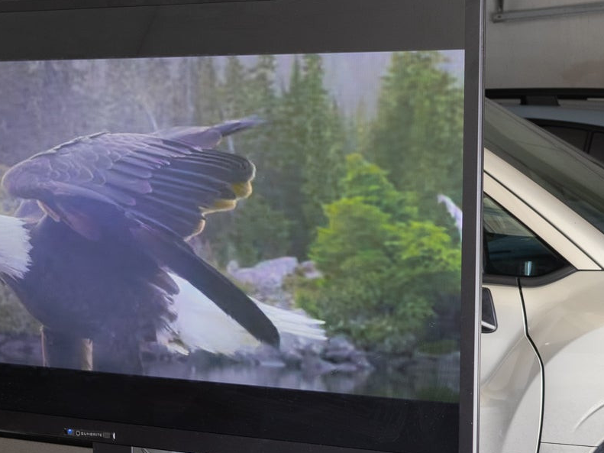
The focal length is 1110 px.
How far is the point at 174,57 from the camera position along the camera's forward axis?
1945 millimetres

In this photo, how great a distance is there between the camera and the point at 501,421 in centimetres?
295

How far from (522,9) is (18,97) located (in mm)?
7317

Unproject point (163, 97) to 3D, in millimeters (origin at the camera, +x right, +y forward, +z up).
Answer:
(-247, 1954, 230)

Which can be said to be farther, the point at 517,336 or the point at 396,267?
the point at 517,336

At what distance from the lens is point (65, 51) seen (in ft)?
6.54

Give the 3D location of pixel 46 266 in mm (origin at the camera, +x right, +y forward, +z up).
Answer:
(-479, 2034, -75)

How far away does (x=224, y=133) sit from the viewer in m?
1.93

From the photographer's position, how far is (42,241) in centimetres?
203

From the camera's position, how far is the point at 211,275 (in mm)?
1962

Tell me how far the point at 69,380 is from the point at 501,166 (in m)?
1.53

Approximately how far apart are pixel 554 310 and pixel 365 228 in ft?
4.01

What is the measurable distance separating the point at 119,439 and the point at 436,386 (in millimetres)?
589

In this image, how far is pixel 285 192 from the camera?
192cm

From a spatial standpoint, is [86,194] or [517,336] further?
[517,336]

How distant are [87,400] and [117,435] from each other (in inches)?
3.4

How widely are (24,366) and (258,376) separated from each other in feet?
1.53

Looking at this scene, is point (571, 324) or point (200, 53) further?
point (571, 324)

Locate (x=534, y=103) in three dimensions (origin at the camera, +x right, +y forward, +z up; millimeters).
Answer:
(1227, 6198, 663)

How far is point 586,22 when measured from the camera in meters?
8.71

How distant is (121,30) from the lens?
6.45 ft
